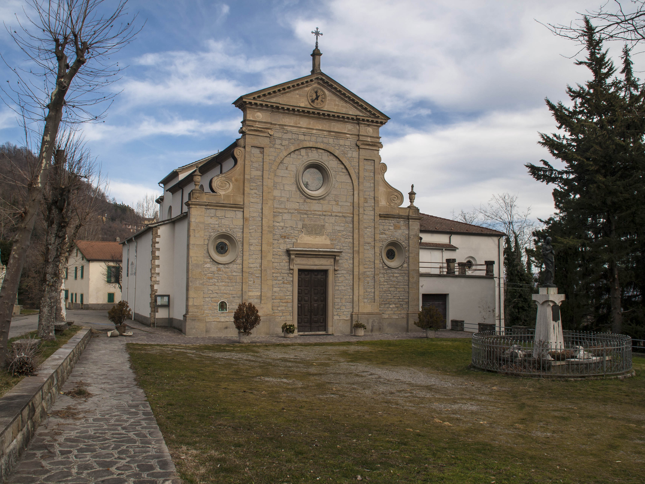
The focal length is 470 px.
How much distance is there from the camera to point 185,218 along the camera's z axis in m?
21.7

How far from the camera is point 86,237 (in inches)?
2394

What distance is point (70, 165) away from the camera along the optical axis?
572 inches

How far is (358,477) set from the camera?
4.77 m

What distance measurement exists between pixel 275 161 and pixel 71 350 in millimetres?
13377

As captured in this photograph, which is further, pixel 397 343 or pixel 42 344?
pixel 397 343

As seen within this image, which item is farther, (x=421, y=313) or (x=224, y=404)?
(x=421, y=313)

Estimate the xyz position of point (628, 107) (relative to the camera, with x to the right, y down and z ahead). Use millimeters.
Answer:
(6094, -2689, 9492)

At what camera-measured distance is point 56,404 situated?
286 inches

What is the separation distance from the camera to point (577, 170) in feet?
83.8

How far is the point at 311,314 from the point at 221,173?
25.5 feet

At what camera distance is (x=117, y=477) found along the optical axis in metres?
4.51

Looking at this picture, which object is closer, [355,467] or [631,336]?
[355,467]

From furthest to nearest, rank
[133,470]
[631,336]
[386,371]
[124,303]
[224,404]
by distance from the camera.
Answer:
[631,336] > [124,303] > [386,371] > [224,404] > [133,470]

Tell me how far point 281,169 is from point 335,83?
5066 mm

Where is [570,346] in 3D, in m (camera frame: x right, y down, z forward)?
(6.67, 2.80, 12.77)

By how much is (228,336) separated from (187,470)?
15.9m

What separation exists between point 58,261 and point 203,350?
5.37 meters

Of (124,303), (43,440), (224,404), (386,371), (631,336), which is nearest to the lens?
(43,440)

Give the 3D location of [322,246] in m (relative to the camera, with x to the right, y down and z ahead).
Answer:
(0.02, 0.21, 22.36)

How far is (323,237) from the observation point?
22503 mm

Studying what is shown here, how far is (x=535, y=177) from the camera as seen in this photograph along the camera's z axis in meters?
27.4

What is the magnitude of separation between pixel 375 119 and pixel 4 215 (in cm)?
4247
